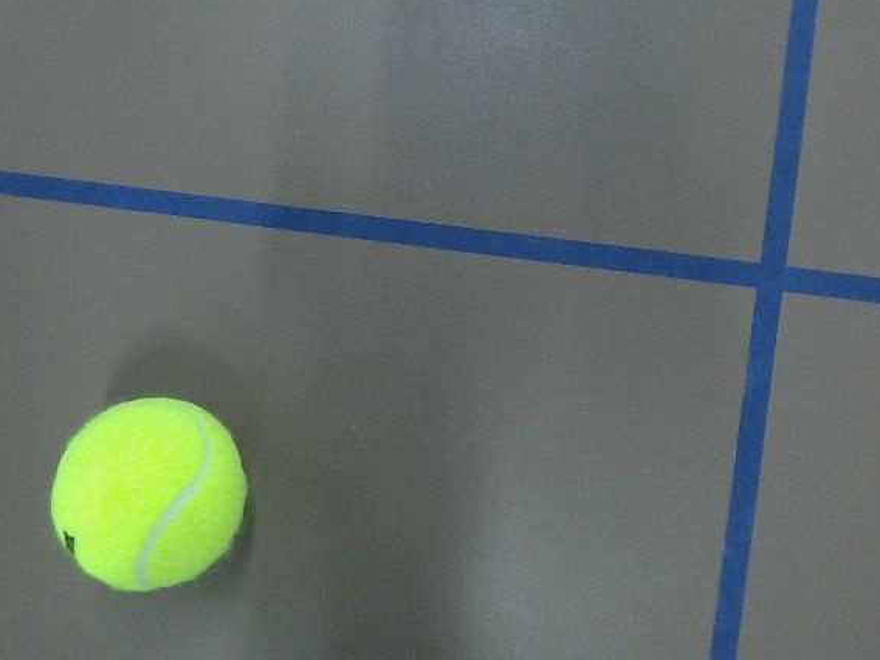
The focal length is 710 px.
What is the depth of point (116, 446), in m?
0.247
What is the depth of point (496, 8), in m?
0.297
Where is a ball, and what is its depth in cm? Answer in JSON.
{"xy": [149, 495], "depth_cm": 24.0}
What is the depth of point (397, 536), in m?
0.297
